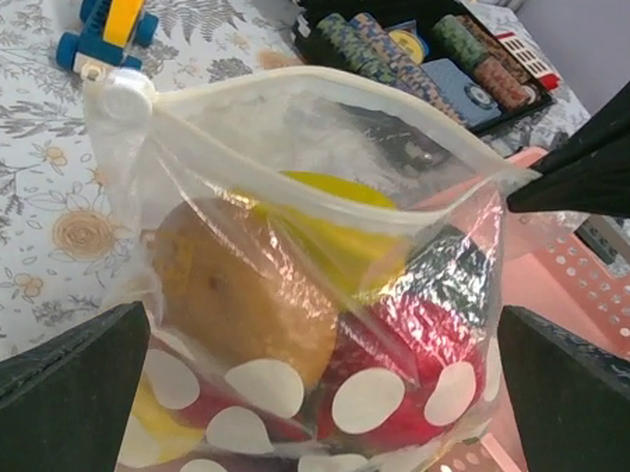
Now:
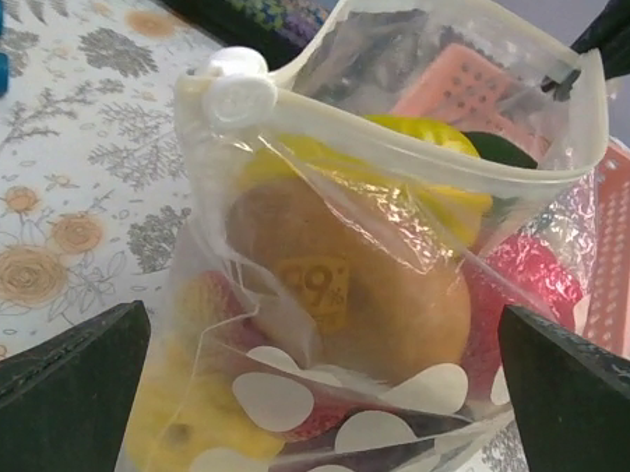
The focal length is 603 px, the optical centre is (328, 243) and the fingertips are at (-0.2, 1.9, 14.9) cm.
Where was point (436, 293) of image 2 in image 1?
[290, 308]
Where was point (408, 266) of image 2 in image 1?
[264, 276]
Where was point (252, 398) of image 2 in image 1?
[156, 374]
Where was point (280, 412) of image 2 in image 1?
[174, 392]
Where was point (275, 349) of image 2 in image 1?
[172, 331]
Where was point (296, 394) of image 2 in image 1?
[186, 377]
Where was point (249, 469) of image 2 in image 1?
[146, 442]
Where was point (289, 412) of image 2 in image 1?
[181, 394]
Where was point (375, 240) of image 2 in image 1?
[231, 244]
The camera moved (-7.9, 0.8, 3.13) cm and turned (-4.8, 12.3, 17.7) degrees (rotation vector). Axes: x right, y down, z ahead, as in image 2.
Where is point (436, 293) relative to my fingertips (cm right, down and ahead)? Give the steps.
Same point in image 1: (290, 308)
Lens distortion: small
With the camera's turn undone = (290, 308) rotated by (4.8, -12.3, -17.7) degrees = (174, 288)
Shift in x = 174 - 436 = -262 px
Pixels from centre = 174 - 328 = -154 px
Depth = (focal length × move right - pixels from centre × move ahead) / shift = (603 × (-7.9) - (-154) × 3.13) / (-262) = (-4763.7 - (-482.02)) / (-262) = -4281.68 / (-262) = 16.3 cm
Right of the camera = (x - centre x) × depth / focal length = (436 - 328) × 16.3 / 603 = 2.9 cm
Down from the camera = (y - centre y) × depth / focal length = (293 - 243) × 16.3 / 603 = 1.4 cm
From the fingertips = (right, down, depth) - fingertips = (2.9, 1.4, 16.3) - (-0.2, 1.9, 14.9) = (3.1, -0.5, 1.4) cm
Is that point where the fingertips would close? maybe
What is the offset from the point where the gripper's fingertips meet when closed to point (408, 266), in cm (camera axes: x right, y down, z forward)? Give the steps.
Same point in image 1: (264, 276)
Lens distortion: small
With the camera's turn undone = (264, 276) rotated by (4.8, -12.3, -17.7) degrees = (136, 266)
Shift in x = 136 - 408 = -272 px
Pixels from centre = 136 - 328 = -192 px
Depth = (focal length × move right - pixels from centre × move ahead) / shift = (603 × (-7.9) - (-192) × 3.13) / (-272) = (-4763.7 - (-600.96)) / (-272) = -4162.74 / (-272) = 15.3 cm
Right of the camera = (x - centre x) × depth / focal length = (408 - 328) × 15.3 / 603 = 2.0 cm
Down from the camera = (y - centre y) × depth / focal length = (266 - 243) × 15.3 / 603 = 0.6 cm
From the fingertips = (right, down, depth) - fingertips = (2.0, 0.6, 15.3) - (-0.2, 1.9, 14.9) = (2.2, -1.3, 0.4) cm
Is that point where the fingertips would close? maybe
